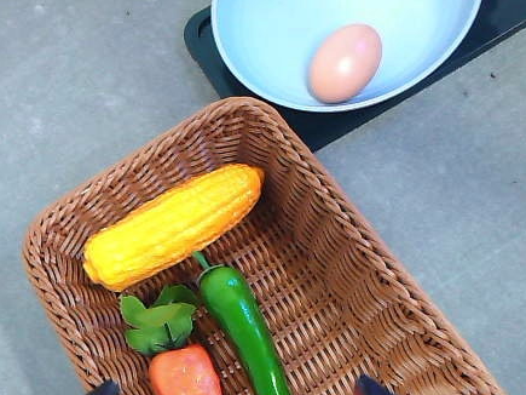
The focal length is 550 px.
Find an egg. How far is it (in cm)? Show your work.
Pixel: (346, 59)
Endpoints: (317, 99), (371, 27)
Apparent size = √((371 - 317)² + (99 - 27)²) = 90 px
Physical size ≈ 7.0 cm
Distance from the camera = focal length · physical size / apparent size = 550 · 7.0 / 90 = 42.8 cm
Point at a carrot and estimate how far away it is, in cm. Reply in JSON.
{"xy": [185, 381], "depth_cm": 33.5}
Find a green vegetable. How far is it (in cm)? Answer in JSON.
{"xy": [227, 297], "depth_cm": 35.3}
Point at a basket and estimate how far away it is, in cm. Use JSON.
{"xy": [346, 312], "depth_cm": 36.6}
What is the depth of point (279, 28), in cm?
45.4
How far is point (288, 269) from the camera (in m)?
0.388
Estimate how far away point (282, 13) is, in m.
0.456
